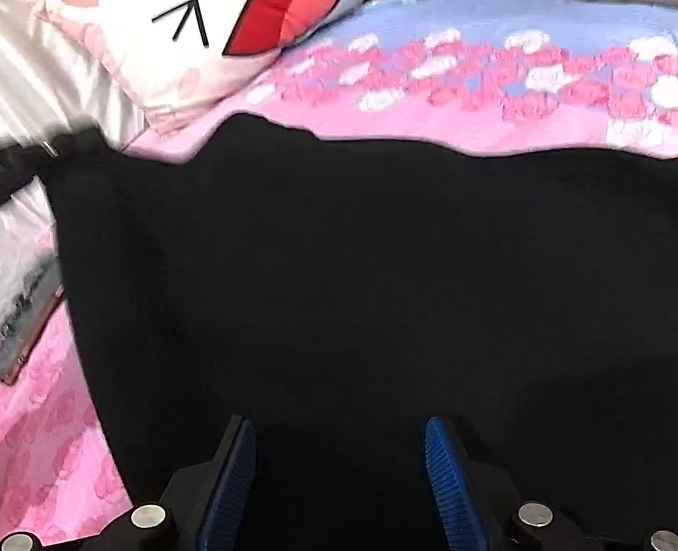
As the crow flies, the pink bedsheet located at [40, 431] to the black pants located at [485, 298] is 31 cm.
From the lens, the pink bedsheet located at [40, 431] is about 26 cm away.
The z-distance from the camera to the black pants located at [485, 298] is 16 cm.
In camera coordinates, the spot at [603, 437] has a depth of 11 cm.
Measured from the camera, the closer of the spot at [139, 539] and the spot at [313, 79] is the spot at [139, 539].
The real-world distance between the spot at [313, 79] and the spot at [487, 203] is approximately 27 cm.
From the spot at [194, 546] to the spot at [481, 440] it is 9 cm.
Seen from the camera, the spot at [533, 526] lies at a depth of 7 cm.
